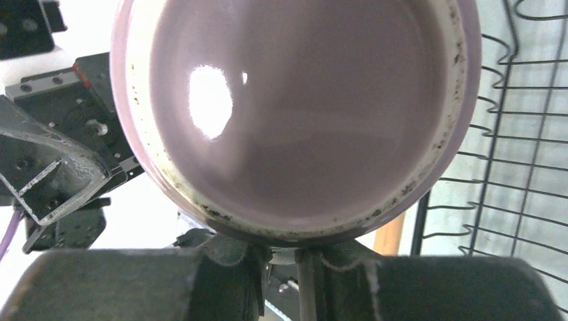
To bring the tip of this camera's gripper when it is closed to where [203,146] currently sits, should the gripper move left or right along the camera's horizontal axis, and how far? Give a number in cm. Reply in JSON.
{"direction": "left", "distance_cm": 2.5}

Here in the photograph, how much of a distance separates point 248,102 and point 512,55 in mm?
367

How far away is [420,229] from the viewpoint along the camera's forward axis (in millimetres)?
242

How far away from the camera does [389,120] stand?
0.299 feet

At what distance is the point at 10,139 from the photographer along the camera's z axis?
6.77 inches

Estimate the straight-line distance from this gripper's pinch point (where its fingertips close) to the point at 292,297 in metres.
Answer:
0.458

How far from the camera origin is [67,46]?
59.1 cm

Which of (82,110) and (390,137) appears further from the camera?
(82,110)

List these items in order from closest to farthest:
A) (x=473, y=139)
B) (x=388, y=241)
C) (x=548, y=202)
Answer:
(x=388, y=241) → (x=548, y=202) → (x=473, y=139)

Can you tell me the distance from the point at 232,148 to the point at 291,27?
0.132 ft

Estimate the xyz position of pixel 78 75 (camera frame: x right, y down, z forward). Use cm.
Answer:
(-16.2, -6.7, 22.2)

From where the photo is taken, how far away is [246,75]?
0.088m

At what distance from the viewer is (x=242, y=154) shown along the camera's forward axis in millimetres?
92

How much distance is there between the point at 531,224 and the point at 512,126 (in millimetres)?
108

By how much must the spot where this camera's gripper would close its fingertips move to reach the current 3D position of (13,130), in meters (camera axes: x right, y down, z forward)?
(-0.148, -0.033, 0.007)

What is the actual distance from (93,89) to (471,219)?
41.5cm

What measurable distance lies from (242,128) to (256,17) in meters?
0.033

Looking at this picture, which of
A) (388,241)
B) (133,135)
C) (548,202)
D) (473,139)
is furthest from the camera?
(473,139)

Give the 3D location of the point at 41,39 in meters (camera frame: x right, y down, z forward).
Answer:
(-0.190, -0.094, 0.222)

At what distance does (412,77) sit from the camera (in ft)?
0.288

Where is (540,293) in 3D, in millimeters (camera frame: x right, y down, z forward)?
(28, 15, 31)

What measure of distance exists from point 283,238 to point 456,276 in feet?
0.198

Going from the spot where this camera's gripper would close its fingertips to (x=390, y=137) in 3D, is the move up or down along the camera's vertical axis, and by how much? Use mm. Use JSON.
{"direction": "up", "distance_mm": 24}

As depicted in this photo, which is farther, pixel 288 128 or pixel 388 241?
pixel 388 241

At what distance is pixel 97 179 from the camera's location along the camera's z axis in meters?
0.147

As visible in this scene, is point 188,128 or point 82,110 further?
point 82,110

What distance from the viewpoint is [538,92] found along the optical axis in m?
0.305
